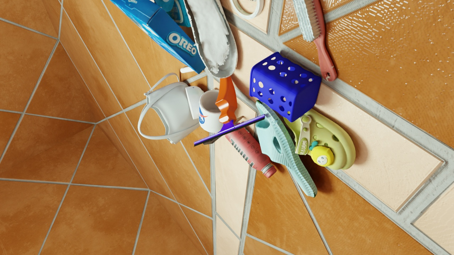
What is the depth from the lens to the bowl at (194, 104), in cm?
103.0
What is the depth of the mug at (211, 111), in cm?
95.4
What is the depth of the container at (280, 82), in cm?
65.5
